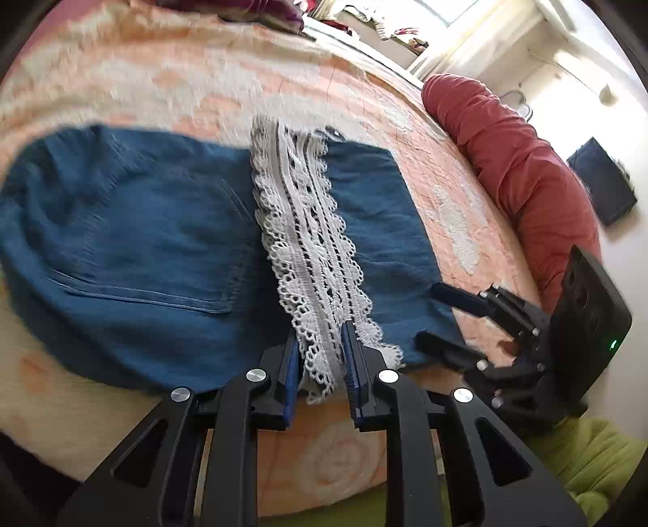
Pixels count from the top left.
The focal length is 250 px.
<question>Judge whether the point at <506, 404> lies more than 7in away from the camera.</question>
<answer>Nope.</answer>
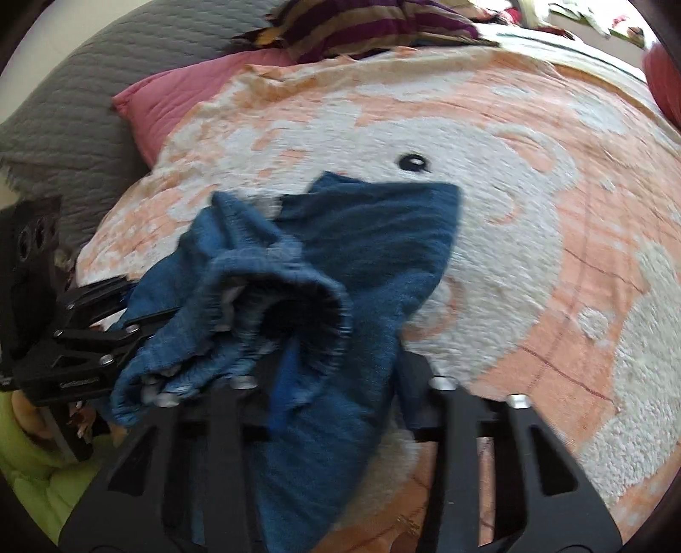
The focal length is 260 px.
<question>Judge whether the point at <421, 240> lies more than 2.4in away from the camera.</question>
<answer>Yep.</answer>
